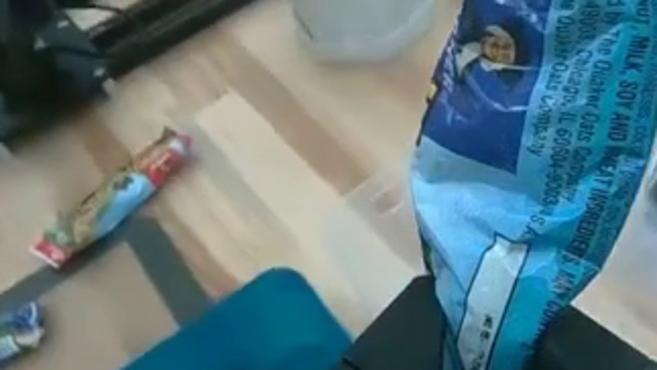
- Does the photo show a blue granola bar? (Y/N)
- Y.
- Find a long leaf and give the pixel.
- I can't spot any long leaf.
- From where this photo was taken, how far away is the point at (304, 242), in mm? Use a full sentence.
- The point at (304, 242) has a depth from the camera of 465 mm.
